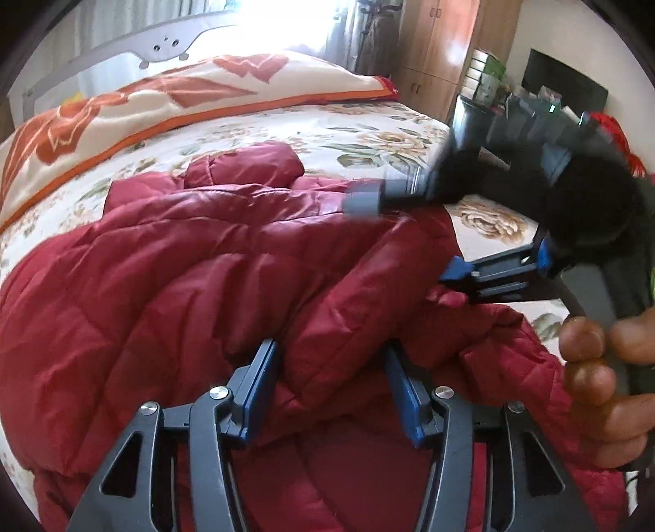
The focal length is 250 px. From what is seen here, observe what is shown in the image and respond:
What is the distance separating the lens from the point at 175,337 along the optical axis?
4.08 inches

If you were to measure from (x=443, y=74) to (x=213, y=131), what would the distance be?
1.899 m

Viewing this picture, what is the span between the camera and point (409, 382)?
3.27 inches

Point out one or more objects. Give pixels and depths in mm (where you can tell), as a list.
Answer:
- cluttered dark stand (476, 117)
- wooden wardrobe (441, 49)
- bed (368, 127): 531 mm
- dark red quilted puffer jacket (196, 278)
- headboard (163, 41)
- orange-and-cream blanket (163, 102): 412 mm

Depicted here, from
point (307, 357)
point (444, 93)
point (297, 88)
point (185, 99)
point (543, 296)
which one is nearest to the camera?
point (307, 357)

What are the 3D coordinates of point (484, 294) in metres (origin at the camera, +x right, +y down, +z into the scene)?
(0.107, 0.011, 0.155)

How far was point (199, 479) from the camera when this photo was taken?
0.131ft

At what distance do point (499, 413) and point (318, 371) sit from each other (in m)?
0.075

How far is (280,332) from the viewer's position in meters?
0.117

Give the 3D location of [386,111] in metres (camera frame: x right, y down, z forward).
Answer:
(0.182, -0.554, 0.690)

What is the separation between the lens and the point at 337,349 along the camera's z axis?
10.3 cm

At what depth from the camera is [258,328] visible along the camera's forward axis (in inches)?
4.40

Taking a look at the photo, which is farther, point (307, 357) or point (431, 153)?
point (431, 153)

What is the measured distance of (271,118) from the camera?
0.506 meters

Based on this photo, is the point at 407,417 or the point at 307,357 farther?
the point at 307,357

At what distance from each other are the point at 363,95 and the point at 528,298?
2.819 ft

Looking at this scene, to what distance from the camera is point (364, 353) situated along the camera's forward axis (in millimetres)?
105

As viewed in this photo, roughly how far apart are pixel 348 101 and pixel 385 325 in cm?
85.8
